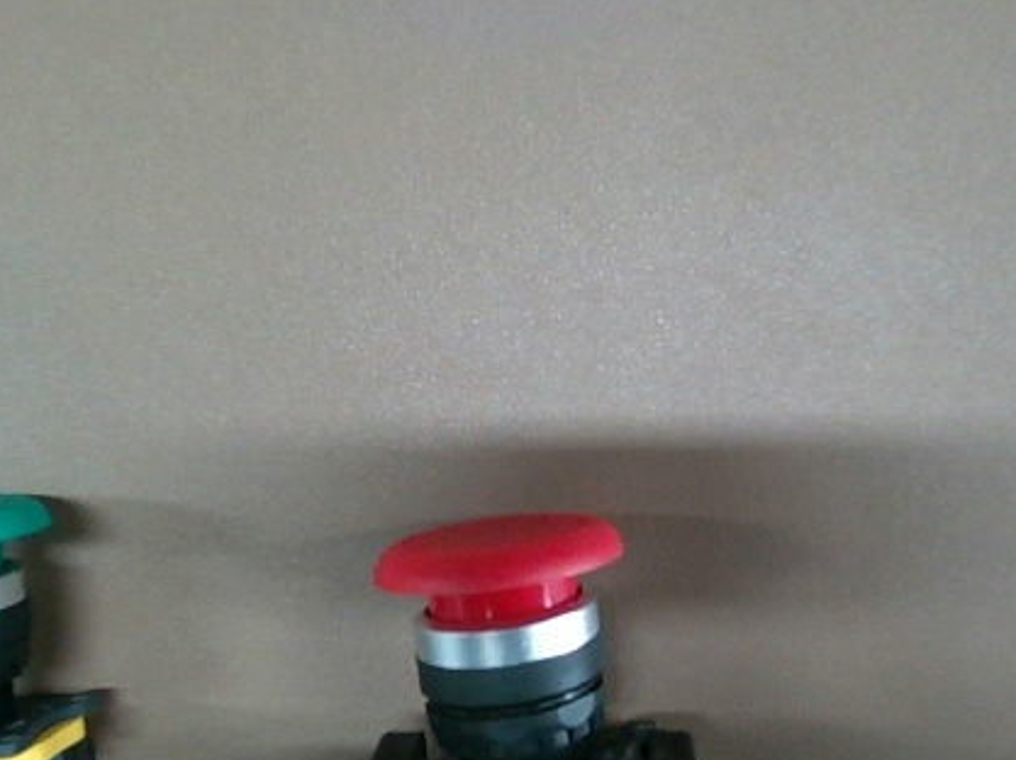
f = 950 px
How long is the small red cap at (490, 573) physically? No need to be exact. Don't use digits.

Four centimetres.

